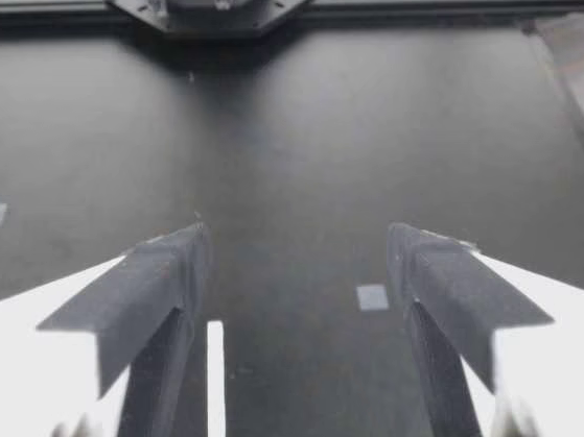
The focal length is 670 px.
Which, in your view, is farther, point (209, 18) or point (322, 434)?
point (209, 18)

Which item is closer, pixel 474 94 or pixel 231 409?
pixel 231 409

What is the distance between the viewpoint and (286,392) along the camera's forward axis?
0.401 m

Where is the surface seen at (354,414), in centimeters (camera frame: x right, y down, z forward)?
(3.7, 11.6, 39.3)

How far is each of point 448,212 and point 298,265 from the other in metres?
0.123

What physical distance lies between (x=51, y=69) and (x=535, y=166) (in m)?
0.415

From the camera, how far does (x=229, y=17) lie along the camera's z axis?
1.935ft

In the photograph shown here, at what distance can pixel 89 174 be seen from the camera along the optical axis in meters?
0.506

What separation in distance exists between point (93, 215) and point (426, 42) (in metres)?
0.343

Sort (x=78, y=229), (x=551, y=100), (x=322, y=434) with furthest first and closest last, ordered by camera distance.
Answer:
(x=551, y=100) > (x=78, y=229) > (x=322, y=434)

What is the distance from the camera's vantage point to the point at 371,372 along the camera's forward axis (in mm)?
410

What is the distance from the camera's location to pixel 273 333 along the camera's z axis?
426 millimetres

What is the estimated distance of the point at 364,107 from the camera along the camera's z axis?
0.562m

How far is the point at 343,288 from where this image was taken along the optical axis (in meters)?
0.448

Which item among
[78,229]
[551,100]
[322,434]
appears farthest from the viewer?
[551,100]

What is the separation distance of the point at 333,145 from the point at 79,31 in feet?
0.880

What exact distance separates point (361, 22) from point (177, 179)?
257 mm

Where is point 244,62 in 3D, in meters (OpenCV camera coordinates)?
(-0.042, -0.140, 0.595)

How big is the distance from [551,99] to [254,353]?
0.349m

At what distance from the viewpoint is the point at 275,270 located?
45.6cm

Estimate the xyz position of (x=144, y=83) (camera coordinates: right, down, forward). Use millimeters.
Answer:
(-126, -116, 573)

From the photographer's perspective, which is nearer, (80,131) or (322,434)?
(322,434)

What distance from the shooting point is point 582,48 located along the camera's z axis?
616 millimetres
